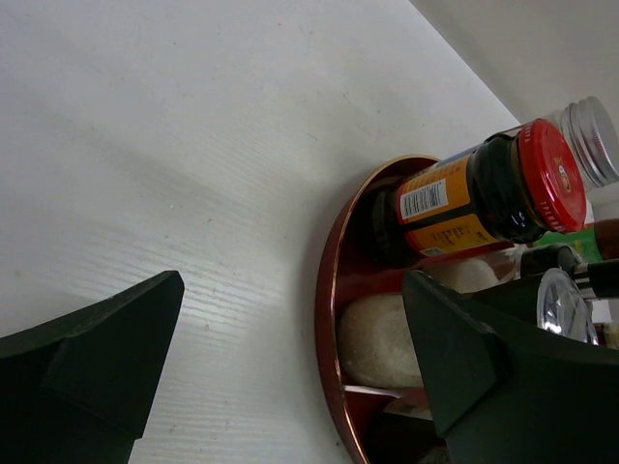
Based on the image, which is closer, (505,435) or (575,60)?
(505,435)

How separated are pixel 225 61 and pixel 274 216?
0.111 meters

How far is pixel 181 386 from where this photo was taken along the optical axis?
0.625 feet

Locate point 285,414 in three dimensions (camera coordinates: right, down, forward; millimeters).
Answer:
(-10, 105, 223)

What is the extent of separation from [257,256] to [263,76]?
135mm

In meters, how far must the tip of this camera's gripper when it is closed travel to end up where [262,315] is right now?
0.088

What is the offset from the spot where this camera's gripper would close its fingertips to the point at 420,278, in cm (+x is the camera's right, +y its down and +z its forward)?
(4.6, -0.2, -1.9)

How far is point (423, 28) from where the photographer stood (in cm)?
45.7

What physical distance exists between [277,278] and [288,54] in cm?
17.9

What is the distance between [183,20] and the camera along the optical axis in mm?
242

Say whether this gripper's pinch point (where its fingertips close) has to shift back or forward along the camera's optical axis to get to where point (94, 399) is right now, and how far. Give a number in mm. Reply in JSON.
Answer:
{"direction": "back", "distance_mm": 60}

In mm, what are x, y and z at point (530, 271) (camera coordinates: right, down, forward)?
(153, 23, 251)

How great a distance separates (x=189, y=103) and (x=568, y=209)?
0.224 meters

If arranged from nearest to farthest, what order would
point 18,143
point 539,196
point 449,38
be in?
point 18,143, point 539,196, point 449,38

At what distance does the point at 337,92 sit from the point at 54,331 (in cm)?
29.2

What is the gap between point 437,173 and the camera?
24.4cm

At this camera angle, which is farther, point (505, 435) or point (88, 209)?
point (88, 209)

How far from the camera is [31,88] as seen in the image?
179 mm

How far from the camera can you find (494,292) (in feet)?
0.597

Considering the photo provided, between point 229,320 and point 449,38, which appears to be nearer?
point 229,320

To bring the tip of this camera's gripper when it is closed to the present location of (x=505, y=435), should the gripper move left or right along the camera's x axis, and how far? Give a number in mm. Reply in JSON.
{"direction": "right", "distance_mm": 45}

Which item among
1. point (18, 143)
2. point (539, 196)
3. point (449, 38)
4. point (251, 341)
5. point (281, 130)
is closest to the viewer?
point (18, 143)

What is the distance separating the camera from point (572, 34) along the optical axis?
0.484 m

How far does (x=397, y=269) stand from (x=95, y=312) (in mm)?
232

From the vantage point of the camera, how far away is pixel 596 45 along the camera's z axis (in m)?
0.492

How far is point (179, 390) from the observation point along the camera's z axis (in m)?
0.189

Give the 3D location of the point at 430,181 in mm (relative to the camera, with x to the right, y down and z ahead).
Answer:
(83, -36, 244)
